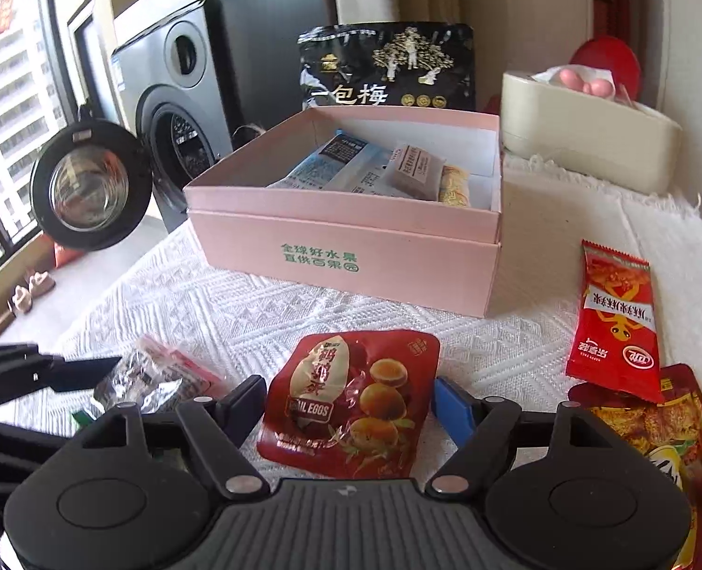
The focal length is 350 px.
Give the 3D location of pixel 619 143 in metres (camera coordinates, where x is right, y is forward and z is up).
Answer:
(0.296, 0.278, 0.160)

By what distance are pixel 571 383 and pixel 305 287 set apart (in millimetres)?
167

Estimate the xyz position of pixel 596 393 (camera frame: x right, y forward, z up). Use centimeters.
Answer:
(12.4, 13.8, -5.3)

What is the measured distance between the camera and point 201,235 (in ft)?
0.75

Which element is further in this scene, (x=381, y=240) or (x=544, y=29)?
(x=544, y=29)

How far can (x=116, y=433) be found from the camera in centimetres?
6.8

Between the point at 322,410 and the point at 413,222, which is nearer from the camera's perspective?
the point at 322,410

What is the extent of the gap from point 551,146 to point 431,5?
36.2 cm

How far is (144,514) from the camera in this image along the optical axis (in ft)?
0.14

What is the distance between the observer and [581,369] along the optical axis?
0.15 metres

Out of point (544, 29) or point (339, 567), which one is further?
point (544, 29)

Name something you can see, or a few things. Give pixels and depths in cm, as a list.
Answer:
- red quail-egg pouch (357, 404): 12.4 cm
- cream tissue holder (587, 123): 28.7 cm
- big black snack bag (390, 71): 37.8 cm
- long red sachet (618, 320): 16.0 cm
- pink open box (343, 245): 18.8 cm

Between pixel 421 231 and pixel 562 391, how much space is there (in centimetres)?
10.9

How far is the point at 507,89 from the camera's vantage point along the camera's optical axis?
33.2cm

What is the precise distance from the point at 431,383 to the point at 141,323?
19.5cm

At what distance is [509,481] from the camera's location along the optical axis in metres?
0.05

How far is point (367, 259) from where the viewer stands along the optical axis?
0.19 meters

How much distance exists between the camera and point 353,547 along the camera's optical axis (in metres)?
0.04
